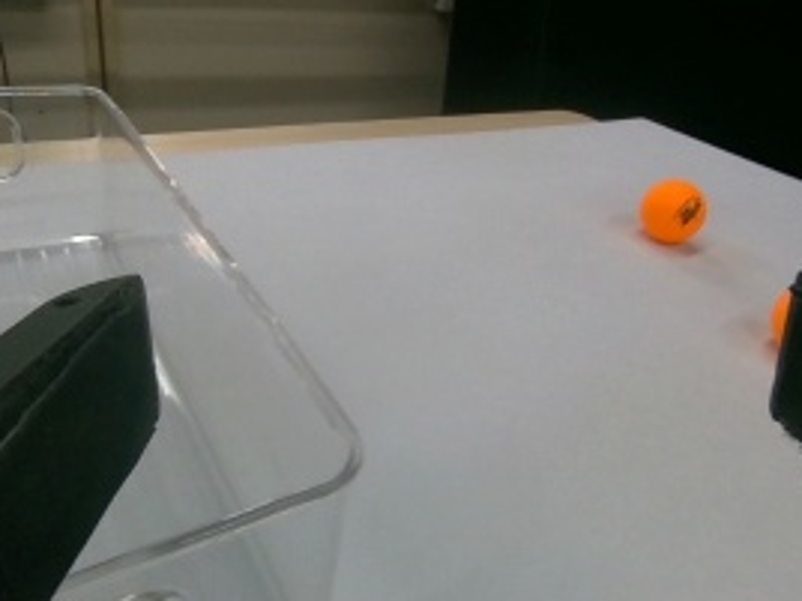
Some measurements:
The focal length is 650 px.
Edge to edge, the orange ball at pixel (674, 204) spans 1.6 inches.
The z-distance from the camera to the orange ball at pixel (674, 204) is 15.8 inches.
